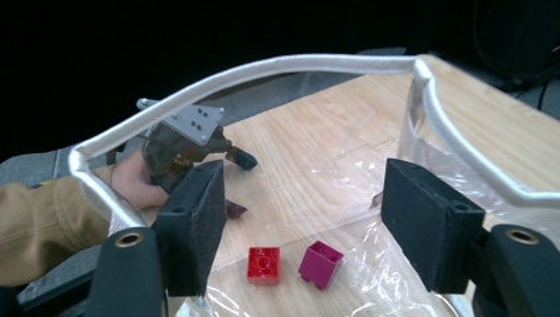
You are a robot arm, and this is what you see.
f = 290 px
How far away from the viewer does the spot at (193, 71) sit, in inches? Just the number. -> 48.5
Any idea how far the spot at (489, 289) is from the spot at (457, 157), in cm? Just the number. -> 7.8
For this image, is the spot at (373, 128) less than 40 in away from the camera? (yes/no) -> Yes
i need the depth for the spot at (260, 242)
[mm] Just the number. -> 329
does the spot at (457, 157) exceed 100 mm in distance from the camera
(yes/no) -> Yes
